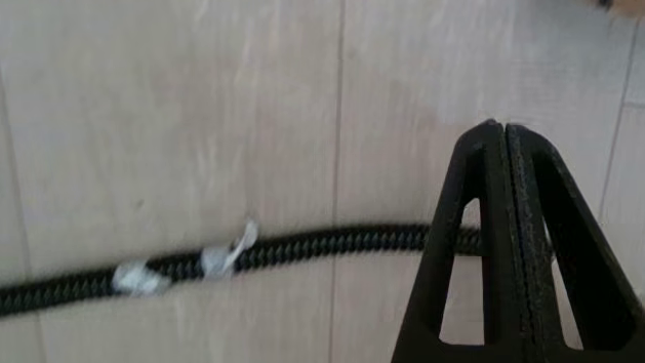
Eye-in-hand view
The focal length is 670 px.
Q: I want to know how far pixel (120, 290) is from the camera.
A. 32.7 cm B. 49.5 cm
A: B.
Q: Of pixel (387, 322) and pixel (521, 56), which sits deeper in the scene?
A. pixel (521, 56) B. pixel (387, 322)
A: B.
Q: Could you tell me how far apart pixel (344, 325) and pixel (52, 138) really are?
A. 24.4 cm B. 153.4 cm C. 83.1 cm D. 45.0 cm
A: A.
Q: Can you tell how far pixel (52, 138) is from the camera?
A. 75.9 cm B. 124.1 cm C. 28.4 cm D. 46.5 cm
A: D.
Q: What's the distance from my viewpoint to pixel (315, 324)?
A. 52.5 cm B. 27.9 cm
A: A.
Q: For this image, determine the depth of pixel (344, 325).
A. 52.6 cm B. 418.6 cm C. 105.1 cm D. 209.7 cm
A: A.
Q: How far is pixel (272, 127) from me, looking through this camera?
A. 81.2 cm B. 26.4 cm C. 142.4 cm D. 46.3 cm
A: D.
